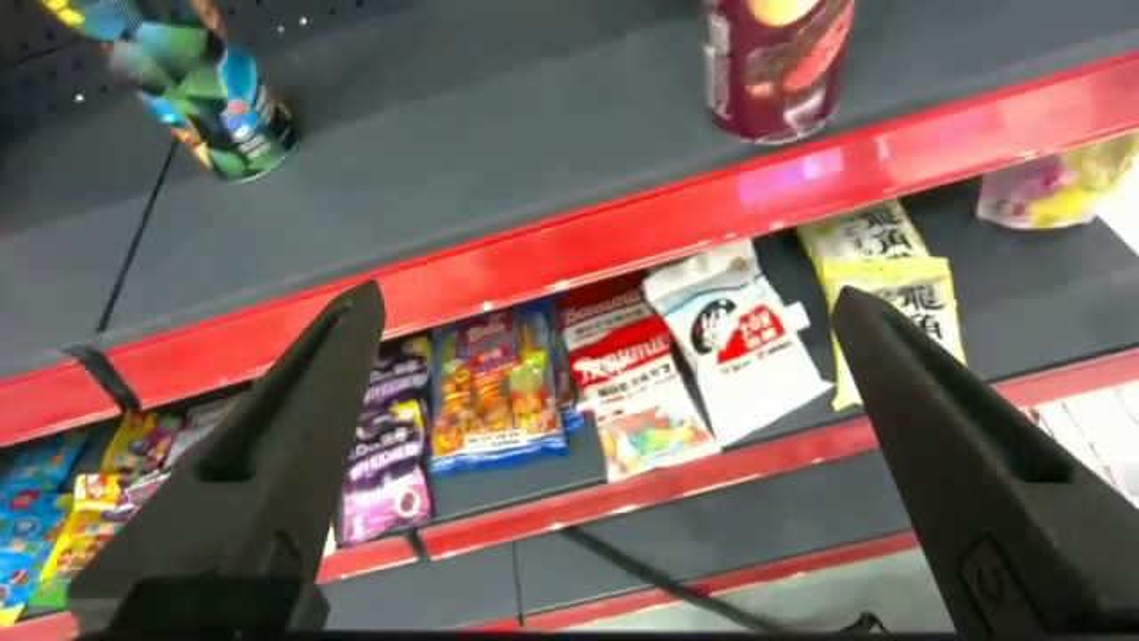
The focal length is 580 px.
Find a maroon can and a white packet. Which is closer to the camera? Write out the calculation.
Maroon can: pixel (776, 38), depth ≈ 24.7 cm
White packet: pixel (734, 323), depth ≈ 65.2 cm
Comparison: 24.7 < 65.2
Closer: maroon can
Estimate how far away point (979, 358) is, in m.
0.619
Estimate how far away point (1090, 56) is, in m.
0.270
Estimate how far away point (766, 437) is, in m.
0.623
